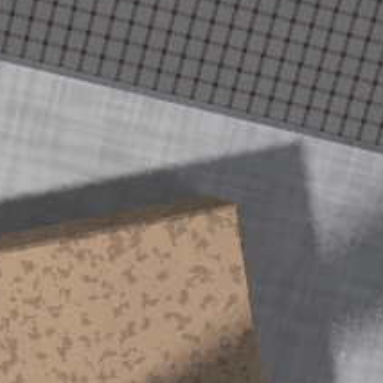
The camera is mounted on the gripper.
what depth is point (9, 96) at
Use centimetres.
Point (9, 96) sits about 19.0 centimetres away.
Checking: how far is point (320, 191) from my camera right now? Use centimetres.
Somewhere near 20.9 centimetres.
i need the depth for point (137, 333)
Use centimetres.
Close to 17.7 centimetres.
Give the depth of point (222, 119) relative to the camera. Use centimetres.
20.2 centimetres, roughly.
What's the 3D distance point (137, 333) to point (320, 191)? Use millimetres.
It's about 60 millimetres.
